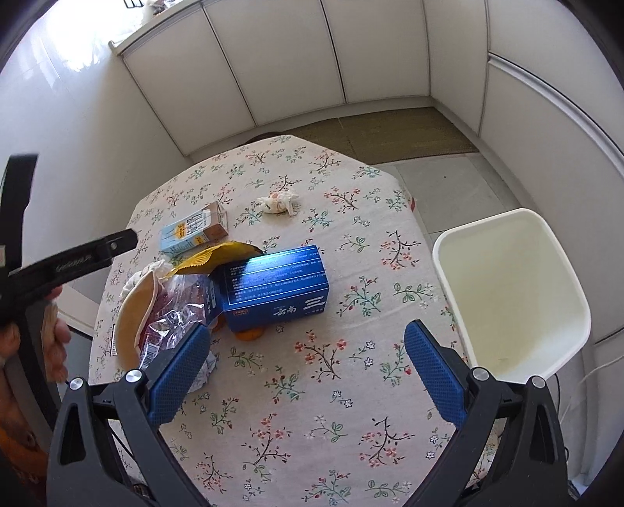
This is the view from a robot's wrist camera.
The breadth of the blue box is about 7.0 cm.
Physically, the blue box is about 12.7 cm in length.
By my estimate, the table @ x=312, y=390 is 21.8 cm from the camera.
